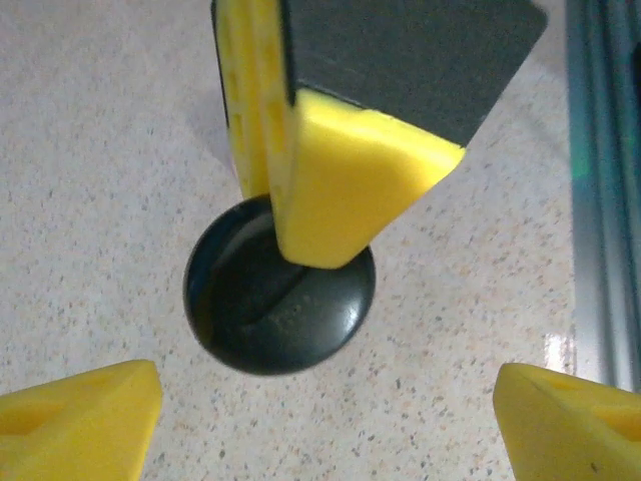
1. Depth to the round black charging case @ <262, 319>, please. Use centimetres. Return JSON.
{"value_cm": 9.2}
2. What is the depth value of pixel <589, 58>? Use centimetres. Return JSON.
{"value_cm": 34.7}
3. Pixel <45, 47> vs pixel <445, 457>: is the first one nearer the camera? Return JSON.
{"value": false}
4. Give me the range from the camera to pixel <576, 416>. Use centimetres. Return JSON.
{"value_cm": 6.2}
